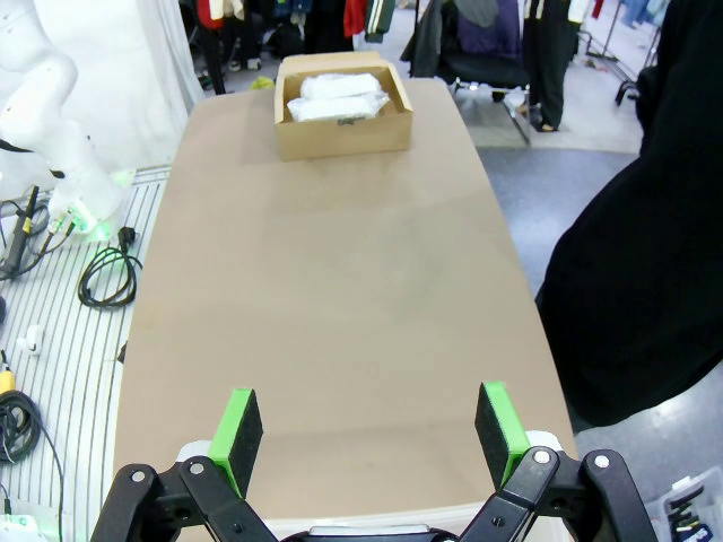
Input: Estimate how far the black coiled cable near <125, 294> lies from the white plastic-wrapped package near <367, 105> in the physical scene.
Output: 597mm.
